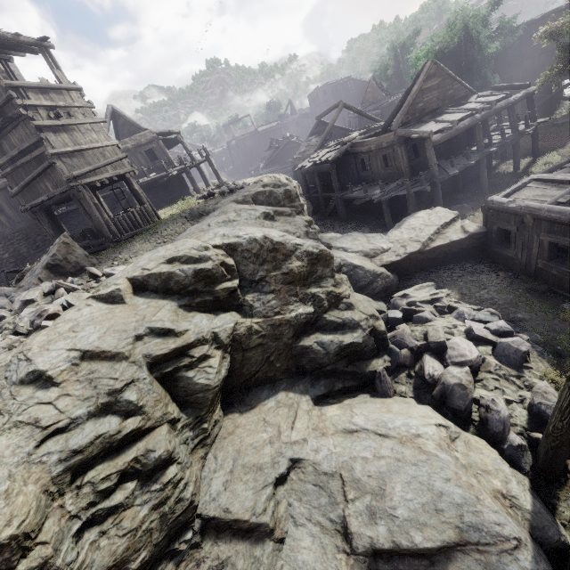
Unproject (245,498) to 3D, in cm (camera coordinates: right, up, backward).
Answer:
(-83, -445, -594)

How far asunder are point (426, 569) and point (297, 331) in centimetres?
545

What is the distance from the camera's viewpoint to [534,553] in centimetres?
455

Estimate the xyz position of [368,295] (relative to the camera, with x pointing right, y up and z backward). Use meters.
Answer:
(3.77, -0.46, -12.91)

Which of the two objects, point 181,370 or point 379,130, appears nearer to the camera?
point 181,370

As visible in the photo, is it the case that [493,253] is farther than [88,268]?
Yes

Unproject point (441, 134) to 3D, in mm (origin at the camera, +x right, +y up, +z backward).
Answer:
(9443, 9067, -17219)

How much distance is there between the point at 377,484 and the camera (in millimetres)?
5883

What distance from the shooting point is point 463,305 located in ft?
36.7

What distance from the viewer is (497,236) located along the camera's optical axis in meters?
12.8

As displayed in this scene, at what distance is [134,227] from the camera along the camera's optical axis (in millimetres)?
14094

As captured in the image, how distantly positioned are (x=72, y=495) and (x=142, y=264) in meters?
5.16

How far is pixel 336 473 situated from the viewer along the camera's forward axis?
633cm

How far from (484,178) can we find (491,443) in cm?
1891

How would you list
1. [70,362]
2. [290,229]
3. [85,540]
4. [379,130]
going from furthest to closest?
[379,130]
[290,229]
[70,362]
[85,540]

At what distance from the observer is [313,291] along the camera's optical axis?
8.95 meters

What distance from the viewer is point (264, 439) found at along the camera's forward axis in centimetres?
700

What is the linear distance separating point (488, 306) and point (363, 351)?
20.0 feet

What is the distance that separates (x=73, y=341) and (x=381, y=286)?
11.4 m

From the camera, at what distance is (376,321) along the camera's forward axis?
943 centimetres

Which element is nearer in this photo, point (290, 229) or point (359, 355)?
point (359, 355)

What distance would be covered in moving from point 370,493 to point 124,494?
4.59 metres

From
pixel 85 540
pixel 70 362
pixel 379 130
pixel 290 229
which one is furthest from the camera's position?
pixel 379 130
